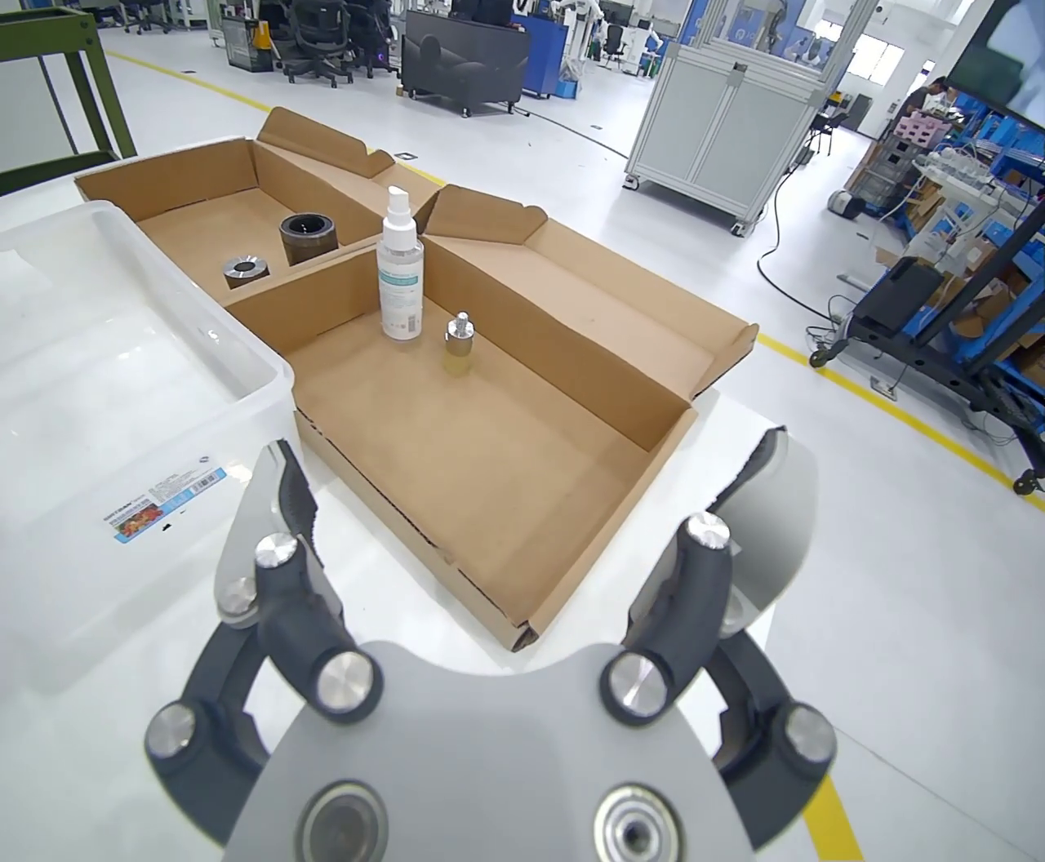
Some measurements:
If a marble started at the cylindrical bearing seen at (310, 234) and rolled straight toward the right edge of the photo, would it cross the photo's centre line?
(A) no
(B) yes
B
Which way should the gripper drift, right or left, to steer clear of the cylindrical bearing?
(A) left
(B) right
B
